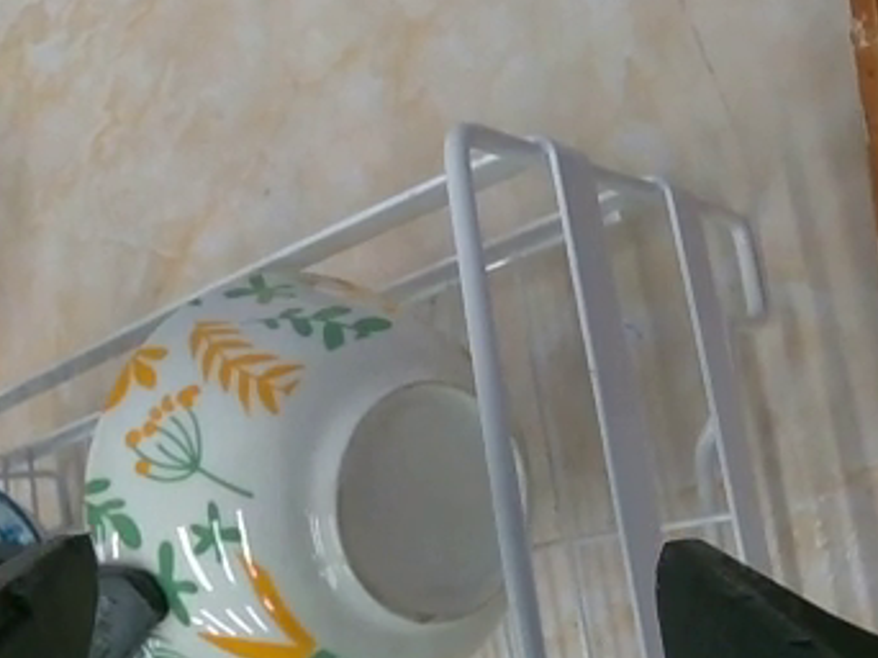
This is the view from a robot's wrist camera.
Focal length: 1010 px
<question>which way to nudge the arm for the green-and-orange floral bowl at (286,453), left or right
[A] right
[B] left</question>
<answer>B</answer>
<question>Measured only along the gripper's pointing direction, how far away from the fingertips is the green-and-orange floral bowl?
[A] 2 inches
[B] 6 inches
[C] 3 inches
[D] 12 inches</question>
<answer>A</answer>
